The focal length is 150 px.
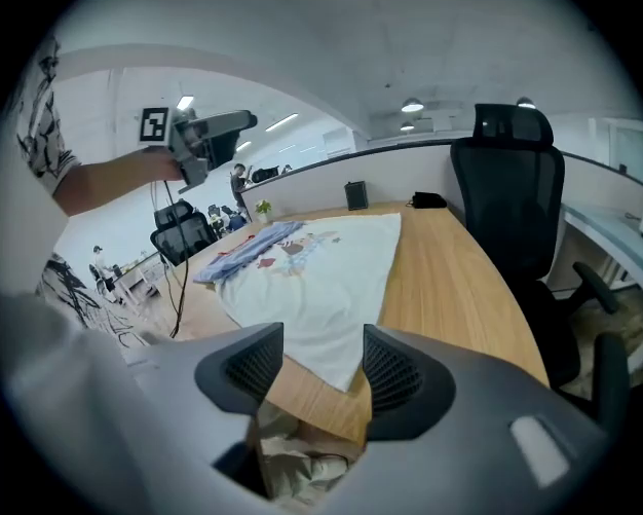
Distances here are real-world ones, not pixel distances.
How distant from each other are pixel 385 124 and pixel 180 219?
6622 mm

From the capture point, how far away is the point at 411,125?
13.548 ft

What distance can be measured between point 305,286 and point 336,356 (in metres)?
0.150

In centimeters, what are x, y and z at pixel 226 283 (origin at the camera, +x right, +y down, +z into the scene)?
(-25.4, 7.1, 37.9)

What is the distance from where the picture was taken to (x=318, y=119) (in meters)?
4.021

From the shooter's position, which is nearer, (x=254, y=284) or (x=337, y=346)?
(x=337, y=346)

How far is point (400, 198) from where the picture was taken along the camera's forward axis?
66.3 cm

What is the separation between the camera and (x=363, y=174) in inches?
26.54

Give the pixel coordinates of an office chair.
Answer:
(507,188)

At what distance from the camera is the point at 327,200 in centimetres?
82.6

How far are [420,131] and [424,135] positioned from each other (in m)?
0.238

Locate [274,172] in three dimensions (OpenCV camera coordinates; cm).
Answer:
(-52.2, -94.0, 154.7)

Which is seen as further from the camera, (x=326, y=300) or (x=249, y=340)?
(x=326, y=300)

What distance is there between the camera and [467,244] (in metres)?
0.260

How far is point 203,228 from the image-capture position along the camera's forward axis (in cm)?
119.6

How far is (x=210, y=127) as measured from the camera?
0.531 feet

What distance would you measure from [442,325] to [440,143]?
728 mm
